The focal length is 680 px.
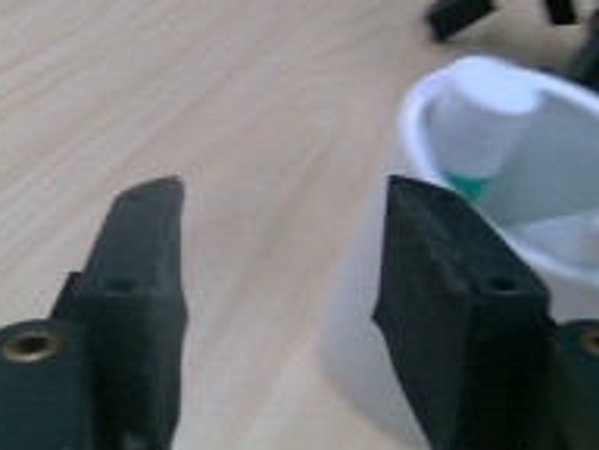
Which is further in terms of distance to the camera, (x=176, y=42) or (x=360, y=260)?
(x=176, y=42)

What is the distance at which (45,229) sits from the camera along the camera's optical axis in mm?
247

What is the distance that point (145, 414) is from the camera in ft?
0.242

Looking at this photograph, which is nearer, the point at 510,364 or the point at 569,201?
the point at 510,364

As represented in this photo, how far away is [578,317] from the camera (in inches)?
6.87

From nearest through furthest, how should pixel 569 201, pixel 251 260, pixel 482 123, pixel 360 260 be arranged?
pixel 482 123
pixel 360 260
pixel 569 201
pixel 251 260

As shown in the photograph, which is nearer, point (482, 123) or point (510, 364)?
point (510, 364)

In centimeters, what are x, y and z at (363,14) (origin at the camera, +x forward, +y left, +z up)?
(41.4, -3.8, 12.9)

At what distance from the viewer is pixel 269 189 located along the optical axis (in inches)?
11.53

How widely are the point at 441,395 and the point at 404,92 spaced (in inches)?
11.90

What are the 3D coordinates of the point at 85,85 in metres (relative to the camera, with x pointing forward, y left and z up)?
(0.305, 0.101, 0.065)

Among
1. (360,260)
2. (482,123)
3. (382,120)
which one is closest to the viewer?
(482,123)

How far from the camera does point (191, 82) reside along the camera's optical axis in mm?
327

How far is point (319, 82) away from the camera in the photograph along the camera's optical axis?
0.354 metres

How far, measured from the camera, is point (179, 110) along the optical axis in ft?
1.018

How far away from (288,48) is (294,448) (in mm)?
223

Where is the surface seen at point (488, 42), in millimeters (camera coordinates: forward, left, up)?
(428, -115, 113)

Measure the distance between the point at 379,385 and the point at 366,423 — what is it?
0.058 ft

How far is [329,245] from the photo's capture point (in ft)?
0.920

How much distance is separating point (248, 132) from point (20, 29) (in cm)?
12.8

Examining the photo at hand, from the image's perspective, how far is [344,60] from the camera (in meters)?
0.374
